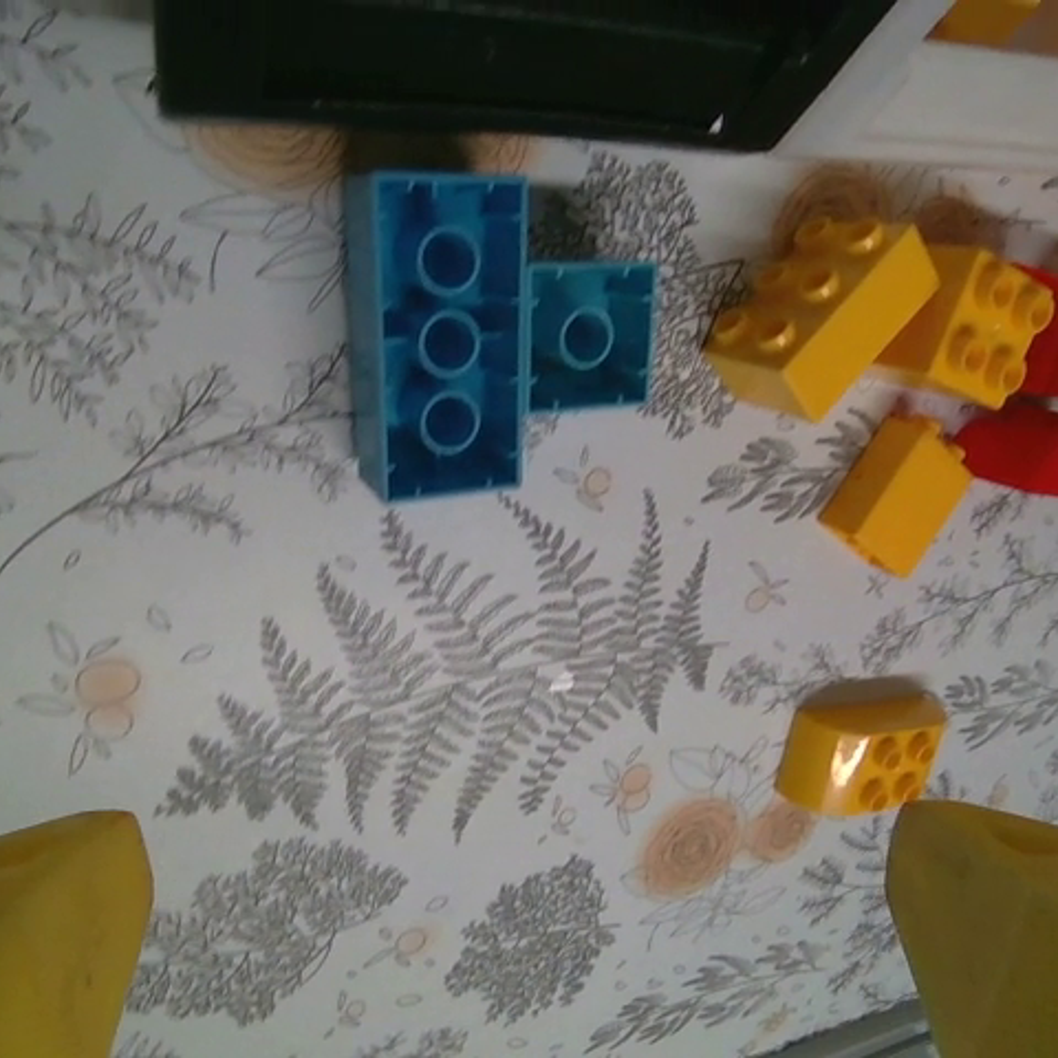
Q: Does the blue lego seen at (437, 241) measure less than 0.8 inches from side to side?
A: No
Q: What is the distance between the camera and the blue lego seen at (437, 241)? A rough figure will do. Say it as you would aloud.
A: Seven inches
